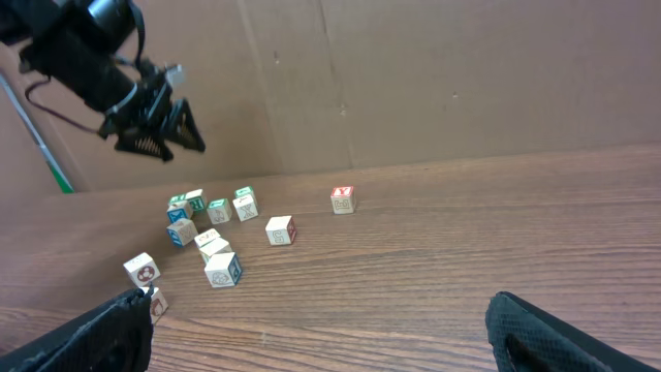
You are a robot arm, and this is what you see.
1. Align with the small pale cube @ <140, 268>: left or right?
Left
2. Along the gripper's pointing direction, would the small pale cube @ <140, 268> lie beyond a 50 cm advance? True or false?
False
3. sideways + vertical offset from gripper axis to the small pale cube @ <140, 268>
Left 24.3 cm, down 20.5 cm
